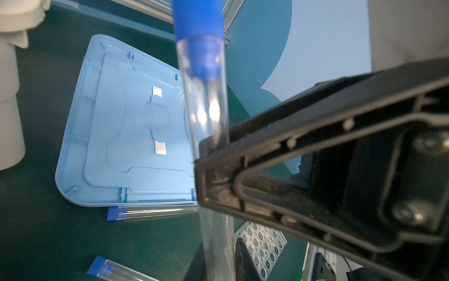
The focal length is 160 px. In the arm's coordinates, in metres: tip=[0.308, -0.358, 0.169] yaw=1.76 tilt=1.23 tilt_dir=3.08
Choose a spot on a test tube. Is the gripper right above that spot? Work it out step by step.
Test tube: pixel (106, 269)
Where the gripper would land: (145, 273)
Offset right in the picture ≈ -0.042 m
Offset up in the picture ≈ 0.001 m
Picture right, in the arm's axes = (cos(yaw), sin(yaw)) = (cos(1.76), sin(1.76)) = (-0.188, 0.982)
Picture up, in the arm's axes = (-sin(yaw), cos(yaw)) = (-0.982, -0.188)
Move = offset right · picture right + offset up · picture up = -0.042 · (-0.188, 0.982) + 0.001 · (-0.982, -0.188) = (0.007, -0.041) m
New position = tip + move = (0.308, -0.358) + (0.007, -0.041) = (0.315, -0.399) m
Distance to move = √(0.007² + (-0.041)²) = 0.042 m
Lined up (within 0.02 m)? 0.042 ≥ 0.02, so no
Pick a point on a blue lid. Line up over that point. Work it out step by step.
Blue lid: pixel (125, 163)
Where the gripper would land: (145, 273)
Offset right in the picture ≈ -0.065 m
Offset up in the picture ≈ 0.121 m
Picture right, in the arm's axes = (cos(yaw), sin(yaw)) = (cos(1.76), sin(1.76)) = (-0.188, 0.982)
Picture up, in the arm's axes = (-sin(yaw), cos(yaw)) = (-0.982, -0.188)
Move = offset right · picture right + offset up · picture up = -0.065 · (-0.188, 0.982) + 0.121 · (-0.982, -0.188) = (-0.107, -0.087) m
New position = tip + move = (0.308, -0.358) + (-0.107, -0.087) = (0.201, -0.445) m
Distance to move = √((-0.107)² + (-0.087)²) = 0.138 m
Lined up to begin with (within 0.02 m)? 0.138 ≥ 0.02, so no
